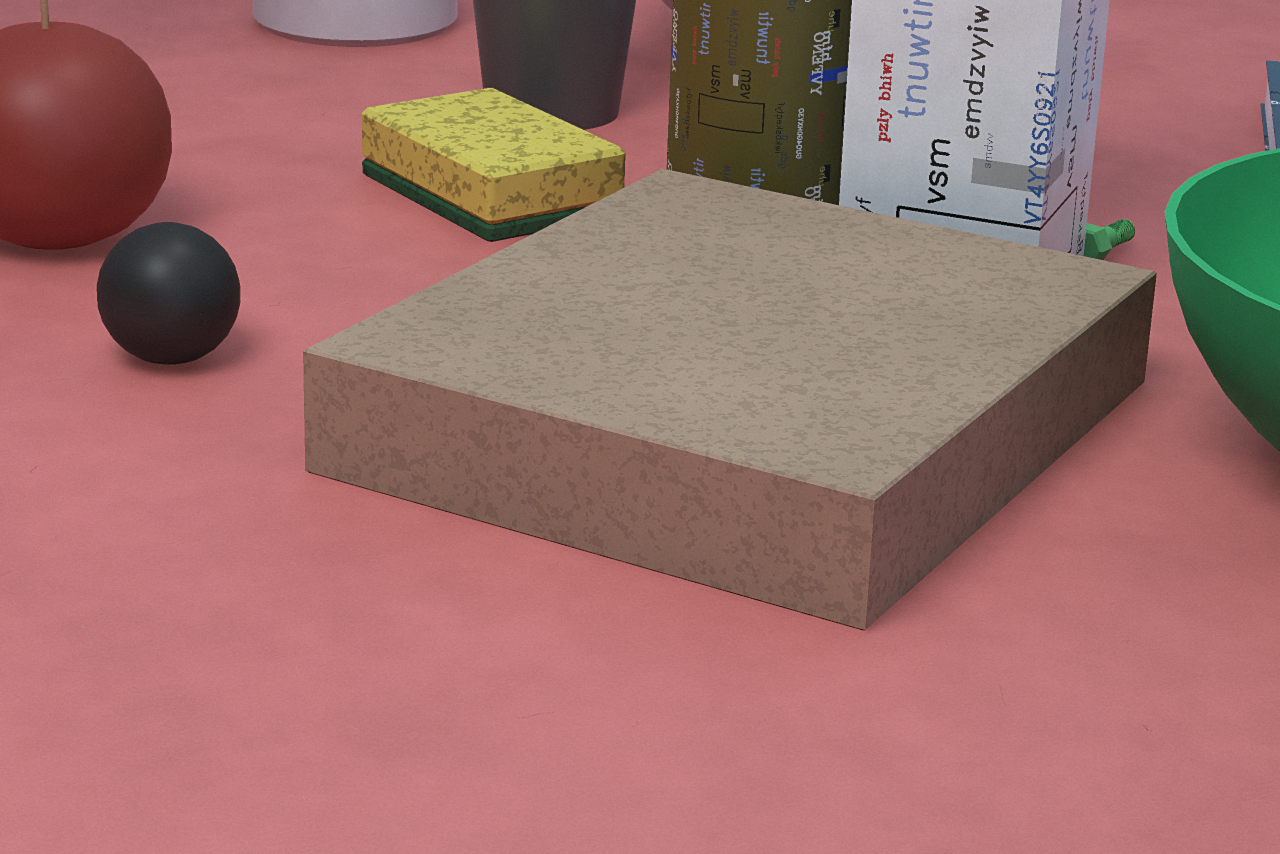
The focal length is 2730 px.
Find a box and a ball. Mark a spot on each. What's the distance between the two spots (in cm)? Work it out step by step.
Box: pixel (735, 388), depth ≈ 72.5 cm
Ball: pixel (168, 293), depth ≈ 80.0 cm
Offset in the image plane ≈ 16.6 cm
Depth offset = 80.0 − 72.5 = 7.5 cm
Straight-line distance = √(offset in the image plane² + depth offset²) = √(16.6² + 7.5²) = 18.2 cm
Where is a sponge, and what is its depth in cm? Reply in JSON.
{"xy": [488, 161], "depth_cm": 93.7}
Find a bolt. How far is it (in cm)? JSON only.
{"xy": [1107, 238], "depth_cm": 93.2}
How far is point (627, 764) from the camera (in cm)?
61.6
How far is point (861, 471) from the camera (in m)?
0.68
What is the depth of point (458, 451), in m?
0.73
